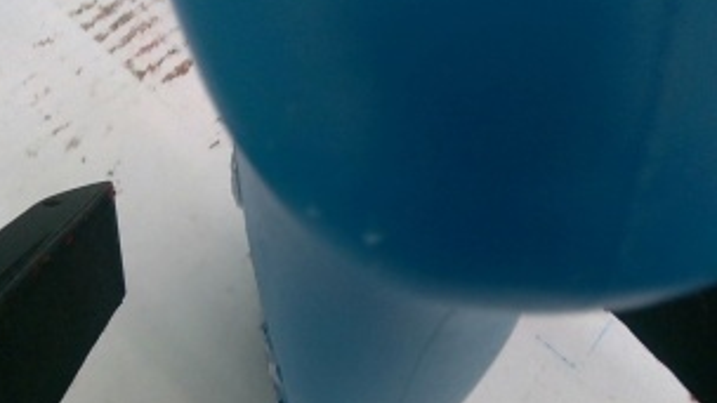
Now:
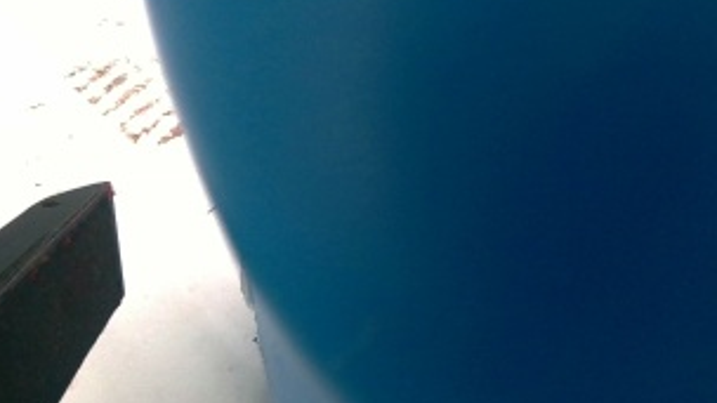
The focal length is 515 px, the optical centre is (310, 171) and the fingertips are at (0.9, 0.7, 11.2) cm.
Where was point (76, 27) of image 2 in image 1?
out of view
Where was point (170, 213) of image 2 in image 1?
[174, 148]
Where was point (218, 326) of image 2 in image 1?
[217, 252]
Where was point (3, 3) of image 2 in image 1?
out of view
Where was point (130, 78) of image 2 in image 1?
[136, 17]
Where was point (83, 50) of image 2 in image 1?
out of view
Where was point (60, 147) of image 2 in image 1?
[68, 82]
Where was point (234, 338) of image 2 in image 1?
[231, 261]
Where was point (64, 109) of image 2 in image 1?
[72, 45]
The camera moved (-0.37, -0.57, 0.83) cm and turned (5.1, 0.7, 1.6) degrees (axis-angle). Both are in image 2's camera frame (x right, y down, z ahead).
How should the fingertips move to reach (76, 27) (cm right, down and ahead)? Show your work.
Same point in image 1: out of view, so can't triangulate
Estimated depth ≈ 26.5 cm
Right of the camera = (x - centre x) · depth / focal length = (76 - 310) · 26.5 / 515 = -12.0 cm
Down from the camera = (y - centre y) · depth / focal length = (27 - 171) · 26.5 / 515 = -7.4 cm
Offset = (right, down, depth) - fingertips = (-12.0, -7.4, 26.5) - (0.9, 0.7, 11.2) = (-12.9, -8.1, 15.3) cm
Is that point where the fingertips would close? no
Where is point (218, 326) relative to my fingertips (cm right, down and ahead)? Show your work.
Same point in image 1: (217, 252)
Lens distortion: small
Without the rotation = (217, 252) rotated by (-5.1, -0.7, -1.6) degrees = (212, 303)
Disparity in y = 303 - 326 = -23 px
Pixels from centre = 303 - 171 = 132 px
Depth = (focal length · move down - pixels from centre · move ahead) / disparity = (515 · (-0.57) - 132 · 0.83) / (-23) = (-293.55 - 109.56) / (-23) = -403.11 / (-23) = 17.5 cm
Right of the camera = (x - centre x) · depth / focal length = (218 - 310) · 17.5 / 515 = -3.1 cm
Down from the camera = (y - centre y) · depth / focal length = (326 - 171) · 17.5 / 515 = 5.3 cm
Offset = (right, down, depth) - fingertips = (-3.1, 5.3, 17.5) - (0.9, 0.7, 11.2) = (-4.0, 4.6, 6.3) cm
Is that point where the fingertips would close? no
